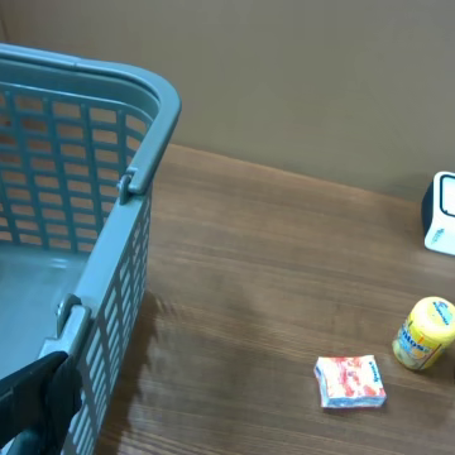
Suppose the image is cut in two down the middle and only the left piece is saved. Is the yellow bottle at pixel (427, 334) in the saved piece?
no

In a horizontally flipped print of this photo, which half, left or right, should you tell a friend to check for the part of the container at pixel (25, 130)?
right

